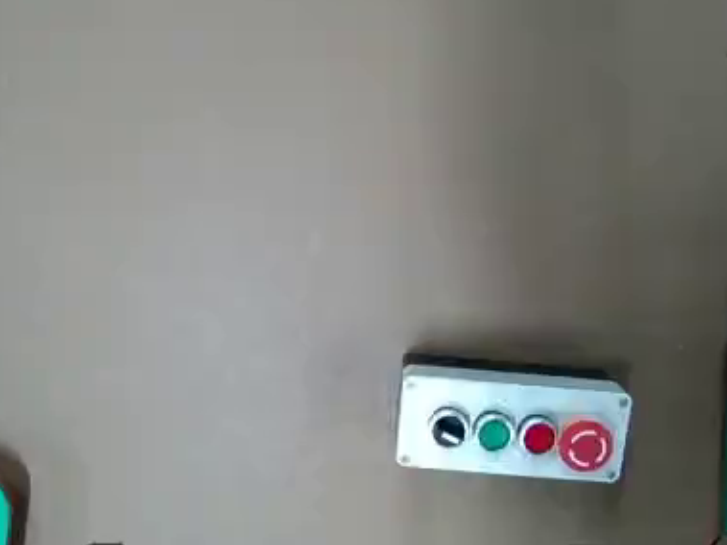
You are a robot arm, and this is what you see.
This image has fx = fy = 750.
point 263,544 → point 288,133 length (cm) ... 34.6
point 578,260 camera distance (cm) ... 59.2
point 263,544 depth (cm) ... 63.2
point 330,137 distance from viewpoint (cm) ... 58.3
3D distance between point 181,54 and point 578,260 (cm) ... 34.6
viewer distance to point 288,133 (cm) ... 58.4
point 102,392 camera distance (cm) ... 61.7
